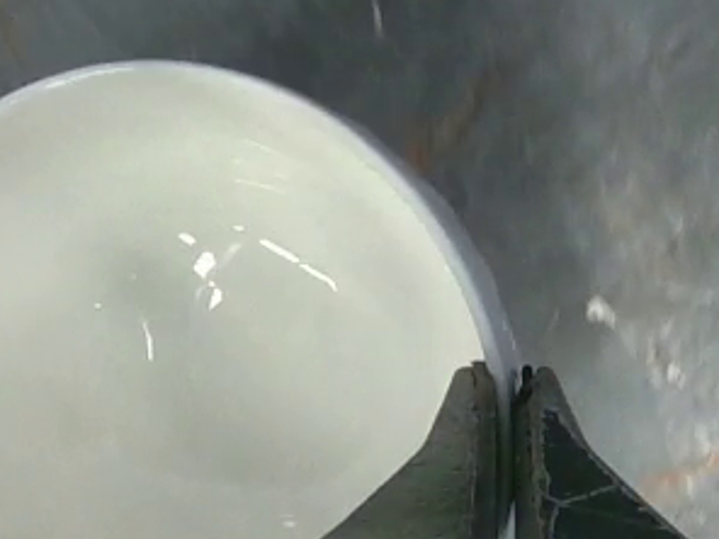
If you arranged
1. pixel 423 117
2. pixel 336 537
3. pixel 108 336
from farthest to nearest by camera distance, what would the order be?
1. pixel 423 117
2. pixel 108 336
3. pixel 336 537

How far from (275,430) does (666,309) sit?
0.100 meters

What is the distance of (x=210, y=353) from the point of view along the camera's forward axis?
0.597ft

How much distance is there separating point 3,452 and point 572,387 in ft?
0.410

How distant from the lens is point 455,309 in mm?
150

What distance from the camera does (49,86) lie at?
0.507 feet

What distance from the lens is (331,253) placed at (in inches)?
6.62

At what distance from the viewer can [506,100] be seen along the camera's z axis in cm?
21.8

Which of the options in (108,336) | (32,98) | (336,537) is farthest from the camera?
(108,336)

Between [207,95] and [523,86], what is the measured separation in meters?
0.088

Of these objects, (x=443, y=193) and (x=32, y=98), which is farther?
(x=443, y=193)

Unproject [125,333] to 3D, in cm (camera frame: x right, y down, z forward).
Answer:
(-4.2, 1.2, 18.2)

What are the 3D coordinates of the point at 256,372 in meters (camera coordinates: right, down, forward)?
(-0.018, 0.019, 0.181)

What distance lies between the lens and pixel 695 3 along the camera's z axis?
206 millimetres

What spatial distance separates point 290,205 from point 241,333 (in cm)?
2.8

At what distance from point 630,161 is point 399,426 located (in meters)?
0.090

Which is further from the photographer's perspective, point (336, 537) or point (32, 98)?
point (32, 98)

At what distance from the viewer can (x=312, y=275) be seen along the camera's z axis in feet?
0.565

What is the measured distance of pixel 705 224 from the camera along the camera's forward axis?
215 mm

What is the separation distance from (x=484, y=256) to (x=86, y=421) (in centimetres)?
9.6

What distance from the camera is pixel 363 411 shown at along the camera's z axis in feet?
0.571

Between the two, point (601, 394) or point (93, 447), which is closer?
point (93, 447)

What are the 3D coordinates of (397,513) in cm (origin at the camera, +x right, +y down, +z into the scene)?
(0.4, 2.3, 9.0)
